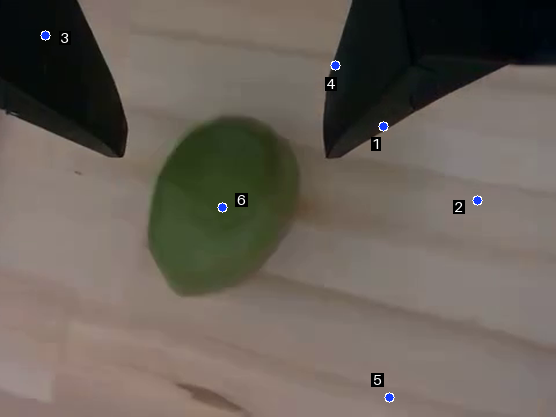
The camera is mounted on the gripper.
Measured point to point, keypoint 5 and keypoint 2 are 3.0 inches apart.
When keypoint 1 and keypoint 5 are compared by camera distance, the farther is keypoint 5.
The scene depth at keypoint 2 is 5.5 inches.
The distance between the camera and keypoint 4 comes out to 3.8 inches.
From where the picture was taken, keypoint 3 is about 2.8 inches away.
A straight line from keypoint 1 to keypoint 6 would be 1.9 inches long.
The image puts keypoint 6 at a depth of 4.2 inches.
